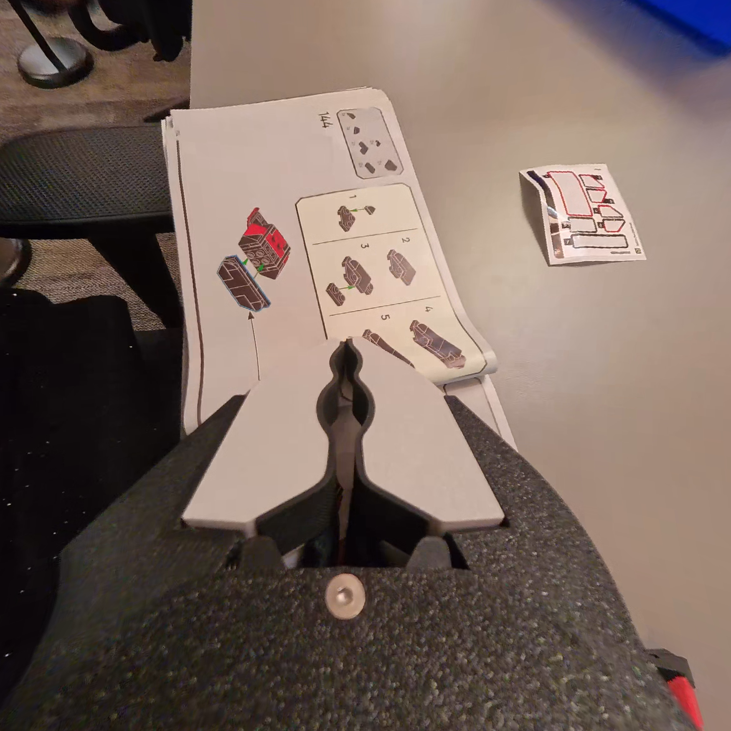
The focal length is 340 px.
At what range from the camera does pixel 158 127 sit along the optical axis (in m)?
0.240

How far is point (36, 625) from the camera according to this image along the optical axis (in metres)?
0.135

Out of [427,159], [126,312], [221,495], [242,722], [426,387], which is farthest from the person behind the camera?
[126,312]

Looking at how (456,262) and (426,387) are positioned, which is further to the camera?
(456,262)

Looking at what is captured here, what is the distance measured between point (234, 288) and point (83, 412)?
0.346 feet

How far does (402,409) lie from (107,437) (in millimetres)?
169

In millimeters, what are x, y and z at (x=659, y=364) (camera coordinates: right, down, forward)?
(137, -1, 163)

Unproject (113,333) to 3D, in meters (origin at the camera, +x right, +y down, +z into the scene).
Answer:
(-0.161, -0.020, 0.208)

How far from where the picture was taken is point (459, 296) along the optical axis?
6.61 inches

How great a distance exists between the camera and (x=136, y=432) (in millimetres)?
183

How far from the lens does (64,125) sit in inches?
43.80

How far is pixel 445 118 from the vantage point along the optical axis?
206 mm

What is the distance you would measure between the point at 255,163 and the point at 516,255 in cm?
15.0

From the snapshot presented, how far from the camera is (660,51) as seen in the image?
238mm

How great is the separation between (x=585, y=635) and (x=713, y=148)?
0.294m

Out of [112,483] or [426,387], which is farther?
[112,483]

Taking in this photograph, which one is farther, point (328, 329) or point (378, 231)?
point (378, 231)

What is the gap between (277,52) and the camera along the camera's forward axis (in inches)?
8.49

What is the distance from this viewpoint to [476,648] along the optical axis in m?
0.046

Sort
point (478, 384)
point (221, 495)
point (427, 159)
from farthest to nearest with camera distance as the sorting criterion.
point (427, 159) → point (478, 384) → point (221, 495)

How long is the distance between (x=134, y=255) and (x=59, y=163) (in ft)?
0.267

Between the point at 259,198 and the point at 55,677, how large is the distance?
188 mm

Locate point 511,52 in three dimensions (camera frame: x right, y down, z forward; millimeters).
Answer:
(98, -212, 230)
